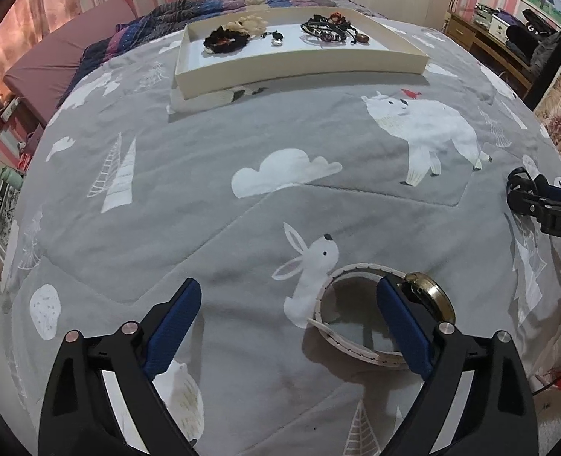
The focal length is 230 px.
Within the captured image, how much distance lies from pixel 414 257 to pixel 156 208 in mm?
186

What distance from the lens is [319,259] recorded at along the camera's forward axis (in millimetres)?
139

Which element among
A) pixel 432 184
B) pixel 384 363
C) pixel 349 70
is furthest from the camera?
pixel 349 70

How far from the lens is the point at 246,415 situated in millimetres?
100

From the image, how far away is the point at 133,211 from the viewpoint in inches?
6.14

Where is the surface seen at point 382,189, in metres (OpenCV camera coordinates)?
(0.075, -0.028, 0.158)

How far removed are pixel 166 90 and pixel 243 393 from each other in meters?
0.307

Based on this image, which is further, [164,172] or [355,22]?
[355,22]

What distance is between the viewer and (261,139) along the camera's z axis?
0.587 ft

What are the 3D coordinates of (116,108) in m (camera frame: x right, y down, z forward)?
(-0.217, -0.152, 0.219)

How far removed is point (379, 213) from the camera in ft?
0.492

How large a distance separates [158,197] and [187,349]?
111 millimetres

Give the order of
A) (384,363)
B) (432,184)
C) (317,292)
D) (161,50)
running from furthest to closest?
(161,50), (432,184), (317,292), (384,363)

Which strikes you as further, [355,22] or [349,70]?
[355,22]

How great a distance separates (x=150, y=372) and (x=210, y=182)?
135 mm

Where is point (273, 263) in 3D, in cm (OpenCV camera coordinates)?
(-0.4, 2.2, 13.9)

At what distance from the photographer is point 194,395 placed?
105 mm

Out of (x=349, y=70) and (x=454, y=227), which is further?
(x=349, y=70)

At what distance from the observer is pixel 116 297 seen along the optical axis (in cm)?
12.9

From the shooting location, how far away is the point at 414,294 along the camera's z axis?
0.330 feet

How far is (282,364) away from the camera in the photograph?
0.113m

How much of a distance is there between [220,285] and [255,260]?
0.087ft

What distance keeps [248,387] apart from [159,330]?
70mm
